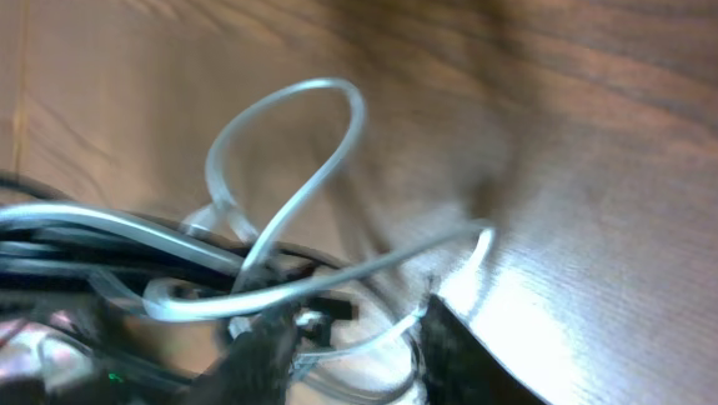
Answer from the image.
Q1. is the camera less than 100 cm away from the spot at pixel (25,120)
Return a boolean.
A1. true

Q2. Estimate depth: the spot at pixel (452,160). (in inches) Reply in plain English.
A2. In this image, the depth of the spot at pixel (452,160) is roughly 9 in.

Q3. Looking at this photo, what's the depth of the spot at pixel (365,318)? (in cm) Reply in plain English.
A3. The depth of the spot at pixel (365,318) is 27 cm.

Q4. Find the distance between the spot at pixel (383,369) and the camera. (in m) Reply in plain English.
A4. The range from the camera to the spot at pixel (383,369) is 0.26 m.

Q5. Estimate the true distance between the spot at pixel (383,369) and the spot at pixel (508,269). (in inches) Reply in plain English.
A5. The spot at pixel (383,369) and the spot at pixel (508,269) sit about 4 in from each other.

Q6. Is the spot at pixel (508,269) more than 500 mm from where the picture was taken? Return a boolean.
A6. false

